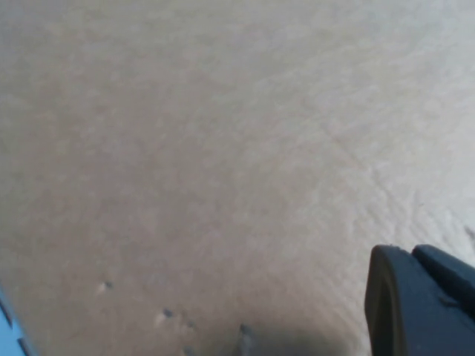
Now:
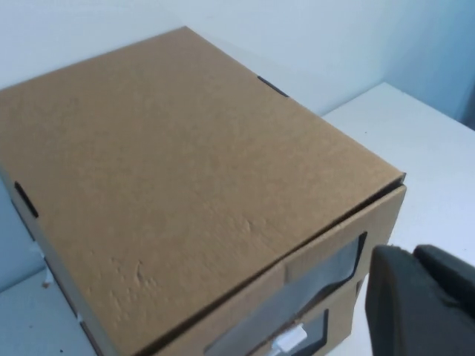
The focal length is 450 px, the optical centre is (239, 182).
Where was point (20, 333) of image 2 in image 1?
out of view
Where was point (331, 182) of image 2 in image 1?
out of view
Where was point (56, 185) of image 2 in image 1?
out of view
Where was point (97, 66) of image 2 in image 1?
out of view
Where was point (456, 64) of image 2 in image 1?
out of view
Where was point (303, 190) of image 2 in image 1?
out of view
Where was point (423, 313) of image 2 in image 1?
on the gripper
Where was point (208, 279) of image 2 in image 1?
out of view
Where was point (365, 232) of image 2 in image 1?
out of view
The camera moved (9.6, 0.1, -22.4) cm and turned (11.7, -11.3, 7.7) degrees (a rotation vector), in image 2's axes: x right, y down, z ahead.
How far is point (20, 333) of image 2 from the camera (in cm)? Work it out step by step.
In image 1: out of view, so can't triangulate
Depth: about 61.5 cm
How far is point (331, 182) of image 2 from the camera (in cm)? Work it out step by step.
In image 1: out of view, so can't triangulate
Depth: about 37.7 cm
